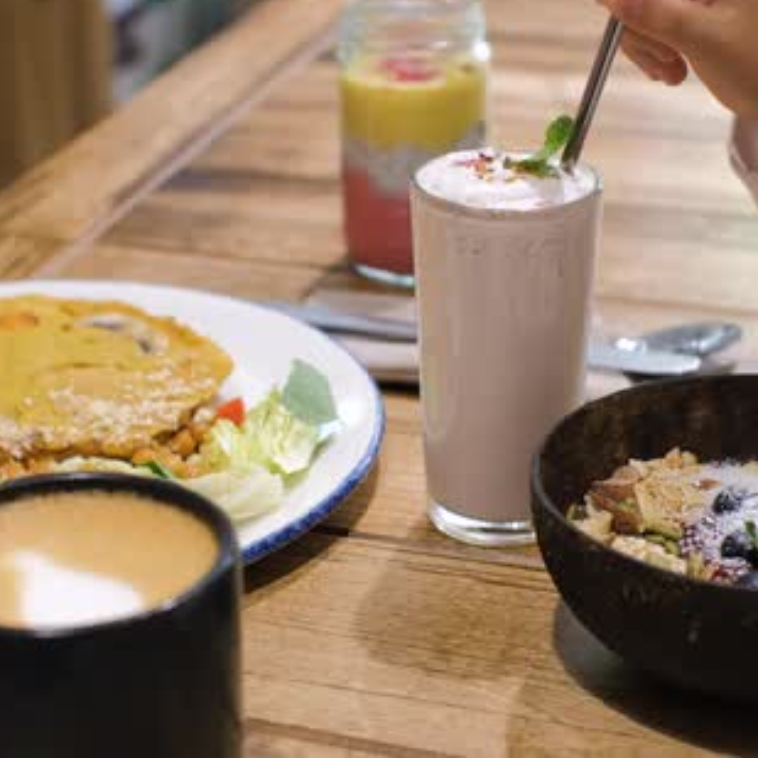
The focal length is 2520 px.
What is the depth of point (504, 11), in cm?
158.1
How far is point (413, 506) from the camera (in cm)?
95.0
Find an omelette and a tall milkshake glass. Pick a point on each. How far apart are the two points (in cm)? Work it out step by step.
Omelette: at (8, 386), depth ≈ 97.0 cm
Tall milkshake glass: at (499, 332), depth ≈ 89.1 cm
Difference across the image ≈ 18.6 cm
Depth difference = 97.0 − 89.1 = 7.9 cm
Distance = √(difference across the image² + depth difference²) = √(18.6² + 7.9²) = 20.2 cm
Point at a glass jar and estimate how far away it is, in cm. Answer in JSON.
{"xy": [403, 109], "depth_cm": 116.1}
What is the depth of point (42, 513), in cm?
74.2
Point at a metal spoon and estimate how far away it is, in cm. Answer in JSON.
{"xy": [685, 339], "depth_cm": 106.1}
